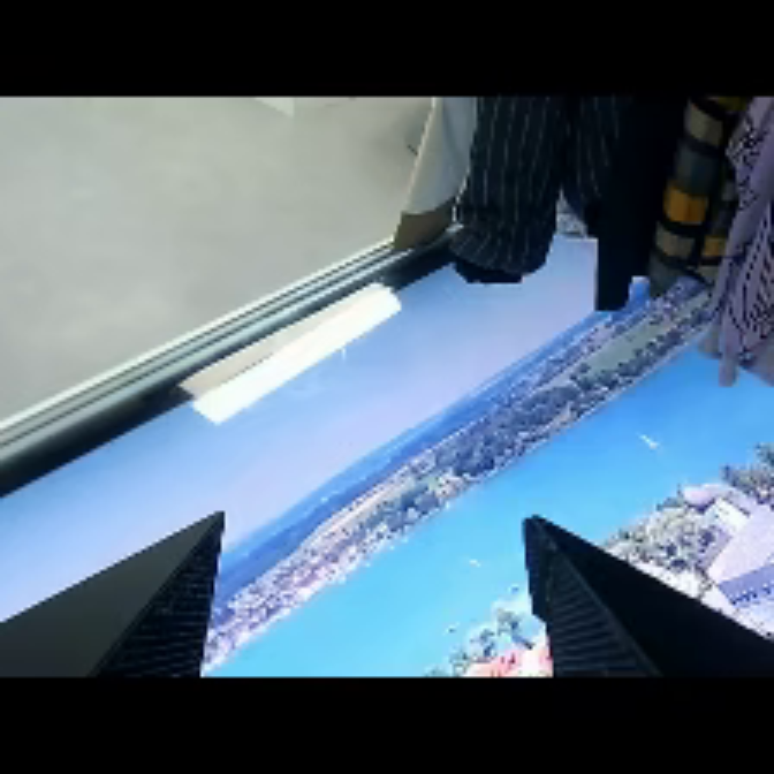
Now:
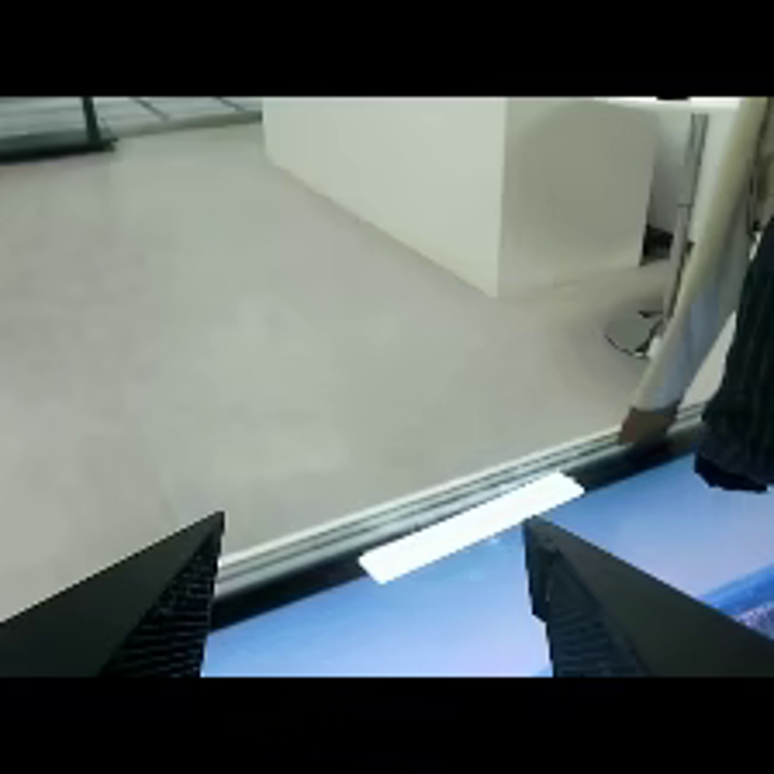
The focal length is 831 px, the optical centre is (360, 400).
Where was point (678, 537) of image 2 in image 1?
[450, 338]
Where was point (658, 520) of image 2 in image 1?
[430, 323]
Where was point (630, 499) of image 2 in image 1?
[404, 306]
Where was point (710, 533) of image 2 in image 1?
[479, 330]
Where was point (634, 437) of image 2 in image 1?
[409, 243]
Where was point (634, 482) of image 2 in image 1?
[407, 289]
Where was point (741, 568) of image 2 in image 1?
[506, 359]
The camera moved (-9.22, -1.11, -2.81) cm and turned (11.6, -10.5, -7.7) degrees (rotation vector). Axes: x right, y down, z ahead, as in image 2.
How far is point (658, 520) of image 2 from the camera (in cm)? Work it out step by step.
In image 1: (430, 323)
Lens distortion: small
Without the rotation = (430, 323) rotated by (-11.6, 10.5, 7.7) degrees = (587, 513)
Parallax in x = 587 - 658 = -71 px
Pixels from centre = 587 - 360 = 227 px
Depth = (focal length · move right - pixels from centre · move ahead) / parallax = (831 · (-9.22) - 227 · (-2.81)) / (-71) = (-7661.82 - (-637.87)) / (-71) = -7023.95 / (-71) = 98.9 cm
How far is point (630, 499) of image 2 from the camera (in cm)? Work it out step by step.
In image 1: (404, 306)
Lens distortion: small
Without the rotation = (404, 306) rotated by (-11.6, 10.5, 7.7) degrees = (561, 492)
Parallax in x = 561 - 630 = -69 px
Pixels from centre = 561 - 360 = 201 px
Depth = (focal length · move right - pixels from centre · move ahead) / parallax = (831 · (-9.22) - 201 · (-2.81)) / (-69) = (-7661.82 - (-564.81)) / (-69) = -7097.01 / (-69) = 102.9 cm
